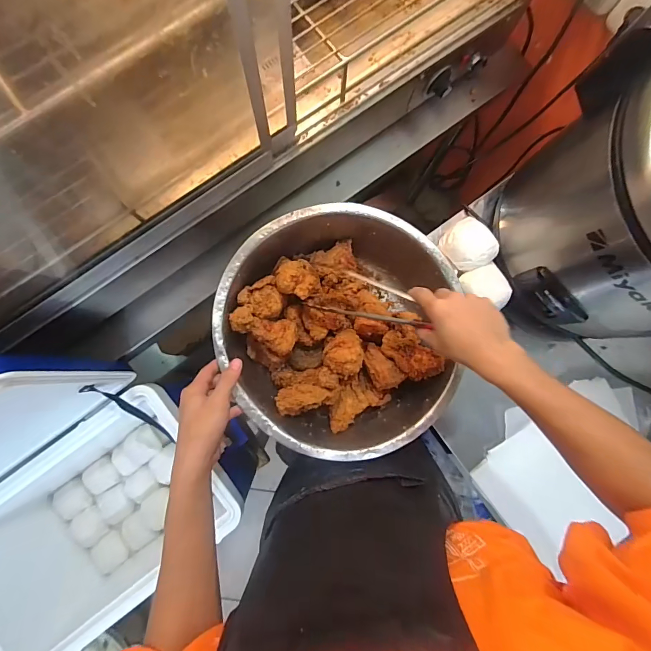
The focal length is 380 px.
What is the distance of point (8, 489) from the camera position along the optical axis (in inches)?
27.18

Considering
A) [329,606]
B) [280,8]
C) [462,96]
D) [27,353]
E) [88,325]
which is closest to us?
[329,606]

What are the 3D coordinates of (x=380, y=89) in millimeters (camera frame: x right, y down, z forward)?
(88, -374, 592)

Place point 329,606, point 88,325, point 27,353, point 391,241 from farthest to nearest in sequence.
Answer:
1. point 391,241
2. point 88,325
3. point 27,353
4. point 329,606

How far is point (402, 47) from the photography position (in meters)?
0.596

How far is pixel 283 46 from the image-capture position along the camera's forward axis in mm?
394

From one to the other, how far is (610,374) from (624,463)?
0.432 meters

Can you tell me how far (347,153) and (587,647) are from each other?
0.732m

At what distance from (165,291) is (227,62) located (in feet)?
1.495

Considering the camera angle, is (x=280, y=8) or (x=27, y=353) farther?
(x=27, y=353)

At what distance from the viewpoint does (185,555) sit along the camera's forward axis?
1.346ft

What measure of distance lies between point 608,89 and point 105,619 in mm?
1121

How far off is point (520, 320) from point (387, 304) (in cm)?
26.7

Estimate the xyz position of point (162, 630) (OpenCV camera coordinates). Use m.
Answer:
(-0.159, 0.298, 0.383)

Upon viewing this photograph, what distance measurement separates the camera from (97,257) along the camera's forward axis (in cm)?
51.4

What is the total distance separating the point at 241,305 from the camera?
585mm

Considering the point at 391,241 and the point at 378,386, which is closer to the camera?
the point at 378,386

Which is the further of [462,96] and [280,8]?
[462,96]

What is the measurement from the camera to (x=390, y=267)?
3.563 ft

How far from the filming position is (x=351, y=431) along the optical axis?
1.990 feet

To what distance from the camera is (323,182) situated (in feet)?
2.418

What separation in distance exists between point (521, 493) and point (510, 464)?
48 mm

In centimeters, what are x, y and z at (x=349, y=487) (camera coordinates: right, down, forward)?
(3.0, 20.2, 47.8)
